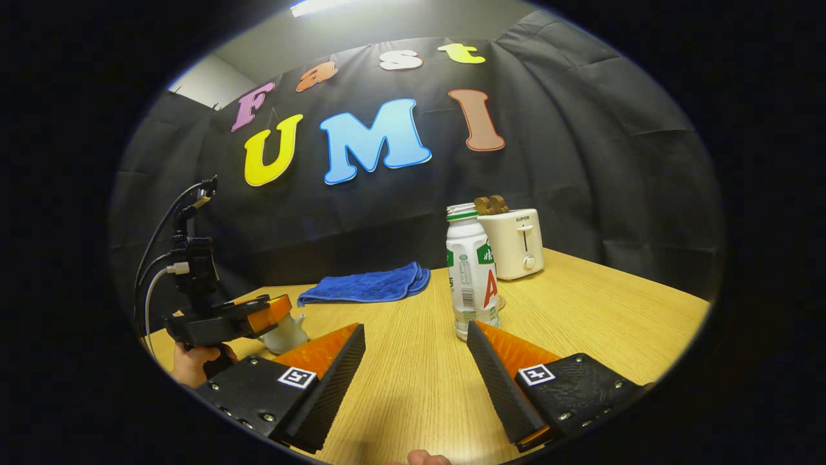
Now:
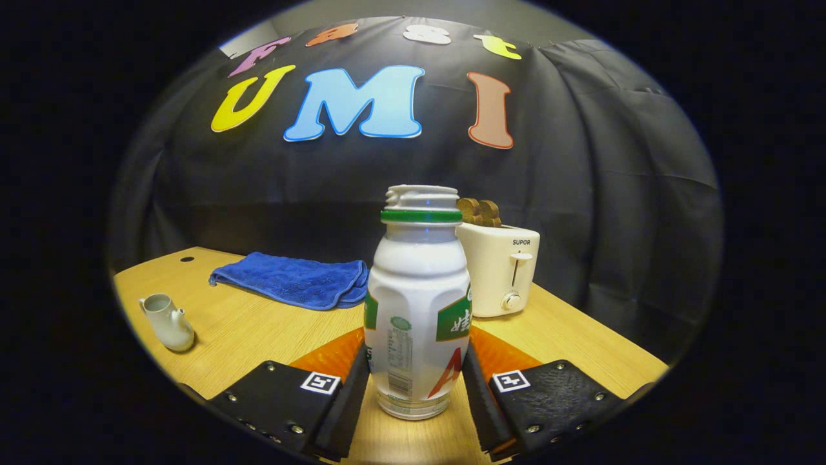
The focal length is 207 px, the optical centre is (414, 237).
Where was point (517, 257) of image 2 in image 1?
[522, 229]
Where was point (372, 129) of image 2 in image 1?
[394, 162]
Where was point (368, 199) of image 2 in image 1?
[409, 216]
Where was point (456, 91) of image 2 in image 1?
[446, 112]
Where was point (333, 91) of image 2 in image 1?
[350, 135]
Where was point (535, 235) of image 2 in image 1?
[533, 211]
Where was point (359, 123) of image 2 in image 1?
[382, 159]
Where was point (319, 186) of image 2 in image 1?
[367, 213]
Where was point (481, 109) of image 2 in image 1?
[470, 121]
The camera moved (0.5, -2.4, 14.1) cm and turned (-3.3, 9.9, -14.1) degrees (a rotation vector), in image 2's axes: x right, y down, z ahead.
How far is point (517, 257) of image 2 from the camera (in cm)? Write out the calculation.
Match in image 1: (522, 229)
Lens distortion: too large to triangulate
Depth ≈ 26.4 cm
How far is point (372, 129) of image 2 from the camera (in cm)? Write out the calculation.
Match in image 1: (394, 162)
Lens distortion: too large to triangulate
Depth ≈ 42.5 cm
